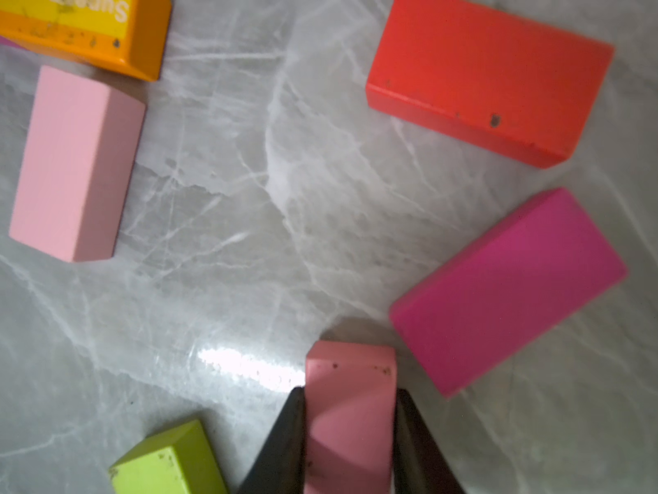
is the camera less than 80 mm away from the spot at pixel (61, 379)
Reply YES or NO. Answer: NO
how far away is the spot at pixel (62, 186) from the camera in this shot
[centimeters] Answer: Roughly 10.5 cm.
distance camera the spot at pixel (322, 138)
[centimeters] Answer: It's roughly 9.9 cm from the lens.
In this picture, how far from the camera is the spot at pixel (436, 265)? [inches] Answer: I'd say 3.7 in.
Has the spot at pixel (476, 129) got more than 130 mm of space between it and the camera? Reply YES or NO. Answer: NO
